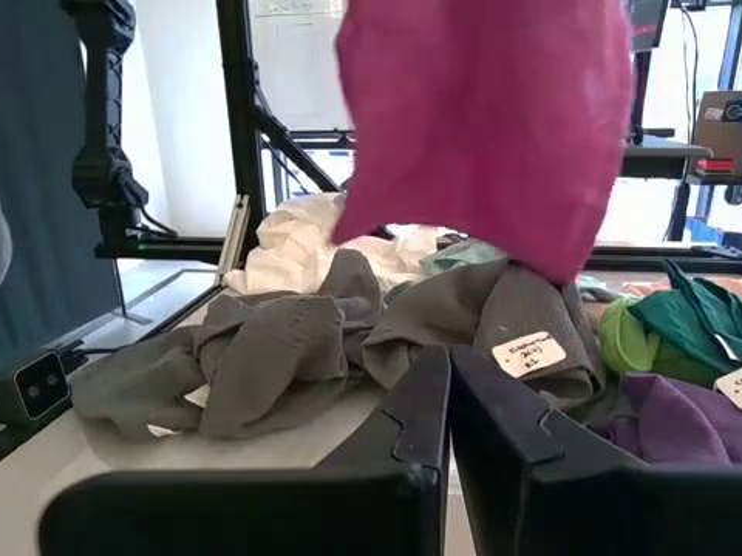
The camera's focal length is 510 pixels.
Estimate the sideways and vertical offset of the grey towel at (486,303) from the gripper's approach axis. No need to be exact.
To center the grey towel at (486,303) on the tool axis, the gripper moves 60 millimetres to the right and 116 millimetres down.
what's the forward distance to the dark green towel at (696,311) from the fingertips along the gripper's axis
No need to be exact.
It's 291 millimetres.
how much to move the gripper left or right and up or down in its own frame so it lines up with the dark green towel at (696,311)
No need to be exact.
The in-plane displacement from the gripper axis to the dark green towel at (696,311) amounts to 236 millimetres to the right and 117 millimetres down.
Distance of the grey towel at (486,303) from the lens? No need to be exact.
Around 435 millimetres.
